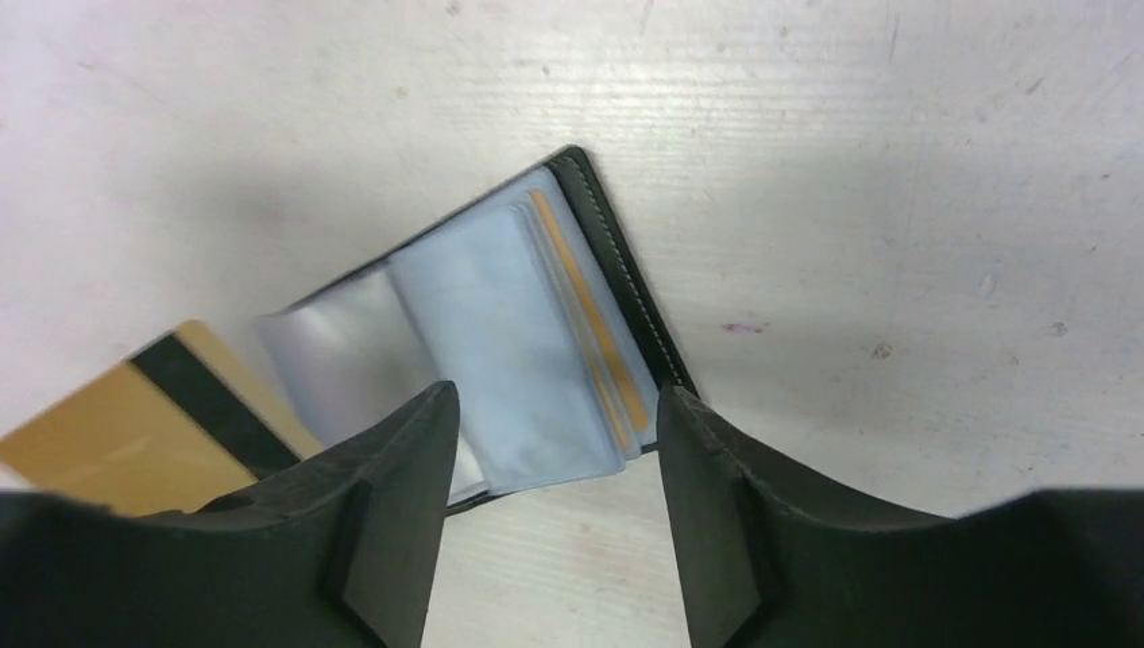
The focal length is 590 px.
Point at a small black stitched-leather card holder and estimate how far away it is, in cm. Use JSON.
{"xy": [502, 307], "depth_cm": 19.8}
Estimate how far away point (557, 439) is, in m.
0.199
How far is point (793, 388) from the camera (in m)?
0.186
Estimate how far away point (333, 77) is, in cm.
21.2
